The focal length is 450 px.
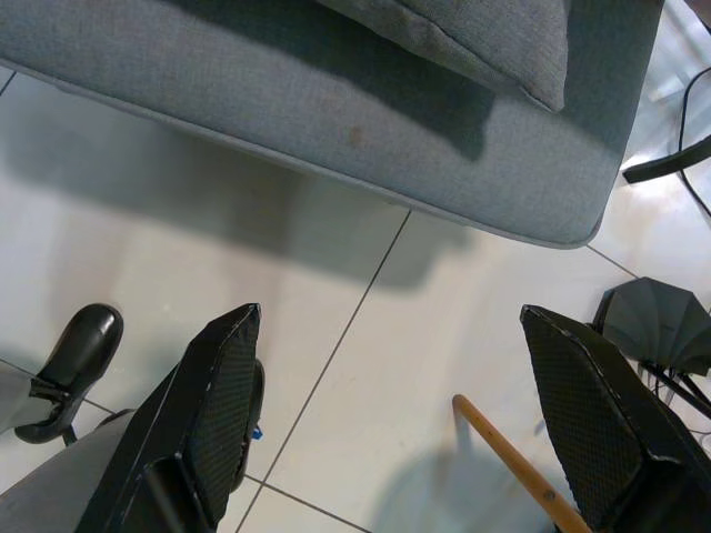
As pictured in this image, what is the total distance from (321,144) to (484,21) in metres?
0.130

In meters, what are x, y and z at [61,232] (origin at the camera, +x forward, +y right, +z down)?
(0.592, -0.390, -0.036)

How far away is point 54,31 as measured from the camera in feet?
0.914

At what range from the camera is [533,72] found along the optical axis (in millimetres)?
230

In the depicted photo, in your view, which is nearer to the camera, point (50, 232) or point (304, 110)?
point (304, 110)

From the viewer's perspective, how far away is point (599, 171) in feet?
1.164

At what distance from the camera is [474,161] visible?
32.9 centimetres

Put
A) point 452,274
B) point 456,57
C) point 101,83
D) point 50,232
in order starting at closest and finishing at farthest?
1. point 456,57
2. point 101,83
3. point 50,232
4. point 452,274

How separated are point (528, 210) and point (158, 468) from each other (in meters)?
0.332

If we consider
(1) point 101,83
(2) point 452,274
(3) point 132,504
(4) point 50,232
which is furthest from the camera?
(2) point 452,274

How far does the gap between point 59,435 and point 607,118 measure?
0.710m

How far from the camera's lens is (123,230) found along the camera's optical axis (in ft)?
1.988

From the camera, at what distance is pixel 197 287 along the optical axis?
0.622m

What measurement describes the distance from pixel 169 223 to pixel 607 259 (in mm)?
717

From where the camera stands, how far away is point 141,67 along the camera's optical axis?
0.946 feet

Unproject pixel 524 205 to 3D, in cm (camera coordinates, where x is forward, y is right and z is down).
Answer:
(34.6, 13.1, -4.2)

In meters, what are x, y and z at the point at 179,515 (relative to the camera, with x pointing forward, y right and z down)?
(0.071, -0.028, 0.041)

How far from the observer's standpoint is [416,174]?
32.4 centimetres

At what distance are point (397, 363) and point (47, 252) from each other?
20.25 inches

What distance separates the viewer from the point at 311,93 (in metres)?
0.300

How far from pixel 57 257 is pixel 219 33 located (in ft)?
1.499

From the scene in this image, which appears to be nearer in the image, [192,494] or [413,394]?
[192,494]

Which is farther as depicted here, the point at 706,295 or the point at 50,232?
the point at 706,295
